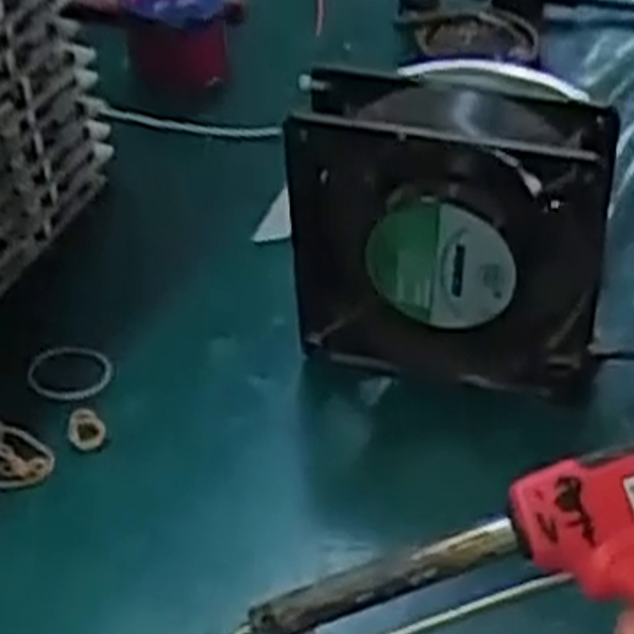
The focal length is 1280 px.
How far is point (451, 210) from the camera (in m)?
0.501
